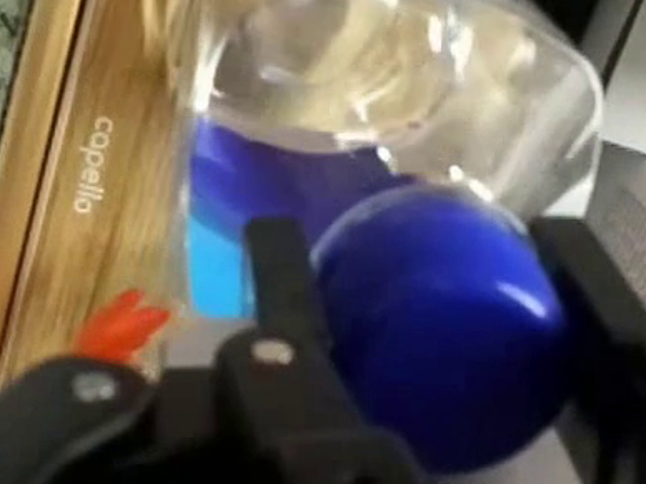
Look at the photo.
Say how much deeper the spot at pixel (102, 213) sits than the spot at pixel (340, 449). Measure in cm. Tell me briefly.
The spot at pixel (102, 213) is 23.4 cm farther back.
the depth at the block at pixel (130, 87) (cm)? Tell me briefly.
The camera is 32.6 cm from the block at pixel (130, 87).
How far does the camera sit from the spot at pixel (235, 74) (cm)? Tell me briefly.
The camera is 20.4 cm from the spot at pixel (235, 74).
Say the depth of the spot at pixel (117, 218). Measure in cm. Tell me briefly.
I'd say 33.9 cm.
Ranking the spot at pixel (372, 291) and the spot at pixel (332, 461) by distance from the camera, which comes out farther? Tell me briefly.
The farther one is the spot at pixel (372, 291).
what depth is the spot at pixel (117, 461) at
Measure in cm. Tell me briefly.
The camera is 11.3 cm from the spot at pixel (117, 461).
